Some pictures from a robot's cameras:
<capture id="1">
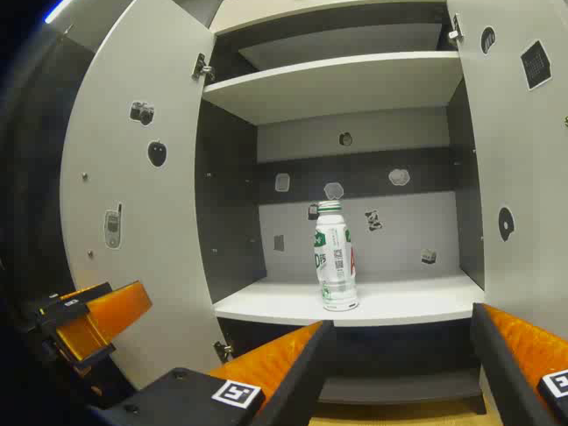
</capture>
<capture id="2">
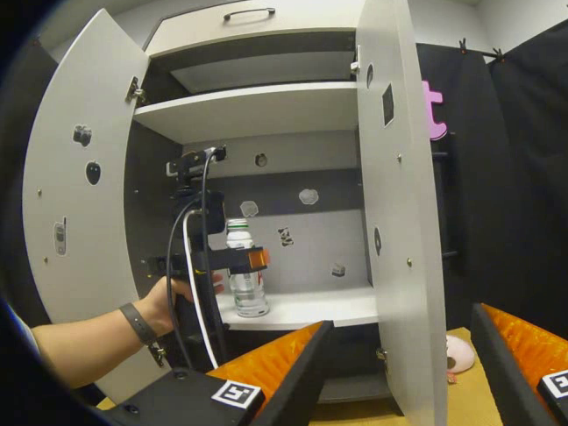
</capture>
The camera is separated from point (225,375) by 0.100 meters.
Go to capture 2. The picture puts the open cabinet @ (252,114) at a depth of 0.581 meters.
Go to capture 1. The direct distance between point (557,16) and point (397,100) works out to 0.486 meters.
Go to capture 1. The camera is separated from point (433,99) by 0.511 meters.
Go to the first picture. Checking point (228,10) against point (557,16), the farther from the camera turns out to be point (228,10).
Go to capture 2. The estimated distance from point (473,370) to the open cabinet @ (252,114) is 0.996 meters.
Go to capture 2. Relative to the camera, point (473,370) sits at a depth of 0.583 meters.
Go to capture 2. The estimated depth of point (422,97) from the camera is 0.182 meters.
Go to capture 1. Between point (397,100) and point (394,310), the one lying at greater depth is point (397,100).
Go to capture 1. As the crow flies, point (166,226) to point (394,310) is 0.404 meters.
